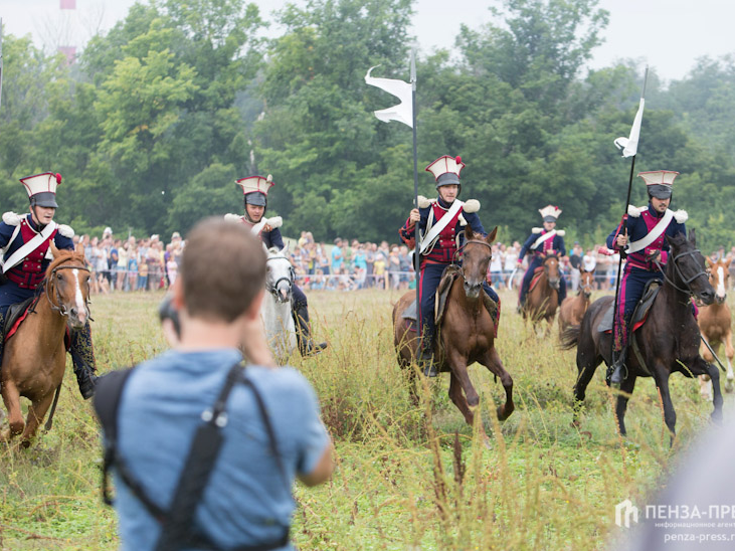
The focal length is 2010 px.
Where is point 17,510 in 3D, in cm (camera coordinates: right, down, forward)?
(-236, 159, 1360)

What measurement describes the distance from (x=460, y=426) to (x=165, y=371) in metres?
15.2

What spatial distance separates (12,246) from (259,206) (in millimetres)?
4385

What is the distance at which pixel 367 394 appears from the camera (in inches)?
695

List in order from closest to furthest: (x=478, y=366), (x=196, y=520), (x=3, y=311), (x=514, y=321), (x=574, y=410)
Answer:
(x=196, y=520) → (x=3, y=311) → (x=574, y=410) → (x=478, y=366) → (x=514, y=321)

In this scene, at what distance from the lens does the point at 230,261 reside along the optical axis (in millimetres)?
4794

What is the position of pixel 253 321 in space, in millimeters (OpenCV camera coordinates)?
(-292, 118, 5168)

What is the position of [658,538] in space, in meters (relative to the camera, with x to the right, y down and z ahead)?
(0.69, 0.62, 4.78)

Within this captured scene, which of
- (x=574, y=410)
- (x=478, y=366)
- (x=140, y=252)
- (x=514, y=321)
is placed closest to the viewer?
(x=574, y=410)

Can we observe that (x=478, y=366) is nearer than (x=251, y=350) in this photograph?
No

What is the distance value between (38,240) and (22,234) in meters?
0.19

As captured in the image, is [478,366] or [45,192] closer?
[45,192]

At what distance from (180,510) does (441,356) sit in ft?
49.3

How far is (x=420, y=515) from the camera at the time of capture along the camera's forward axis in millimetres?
10265

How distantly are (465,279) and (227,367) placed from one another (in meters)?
13.5

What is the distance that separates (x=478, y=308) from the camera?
62.1 ft

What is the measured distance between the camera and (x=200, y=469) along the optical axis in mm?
4743

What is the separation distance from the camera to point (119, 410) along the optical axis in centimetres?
490

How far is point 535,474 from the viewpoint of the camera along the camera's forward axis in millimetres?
10061

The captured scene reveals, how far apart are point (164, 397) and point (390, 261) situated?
60.0 metres

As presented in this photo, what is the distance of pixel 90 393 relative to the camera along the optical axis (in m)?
17.6

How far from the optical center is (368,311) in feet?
113

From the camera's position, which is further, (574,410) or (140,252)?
(140,252)
